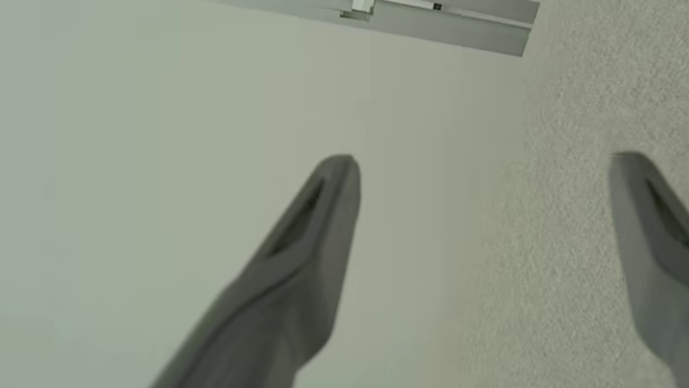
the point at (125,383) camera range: 47.0 inches
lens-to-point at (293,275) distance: 3.5 inches
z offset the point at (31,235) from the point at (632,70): 29.0 inches
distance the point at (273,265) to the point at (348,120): 30.3 inches
